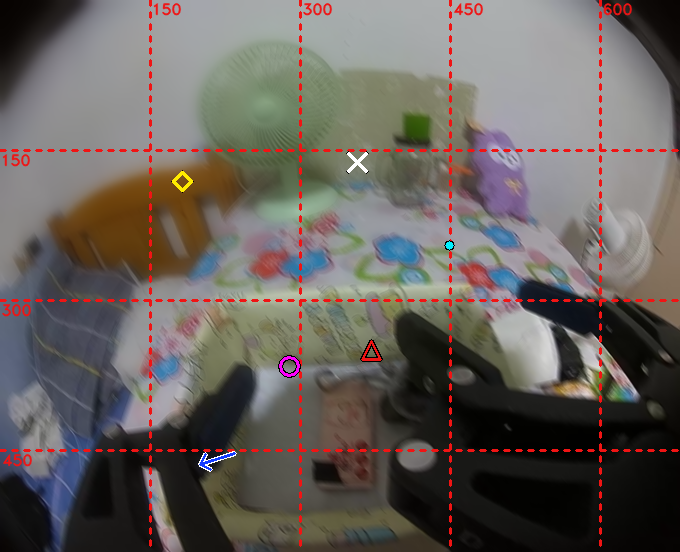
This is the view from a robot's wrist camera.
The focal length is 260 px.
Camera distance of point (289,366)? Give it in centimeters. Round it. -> About 23 centimeters
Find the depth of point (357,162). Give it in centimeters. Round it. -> About 56 centimeters
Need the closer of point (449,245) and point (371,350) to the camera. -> Point (371,350)
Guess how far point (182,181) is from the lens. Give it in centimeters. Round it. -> About 53 centimeters
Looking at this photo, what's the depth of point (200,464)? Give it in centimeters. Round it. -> About 6 centimeters
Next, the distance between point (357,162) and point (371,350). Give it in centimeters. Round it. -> About 50 centimeters
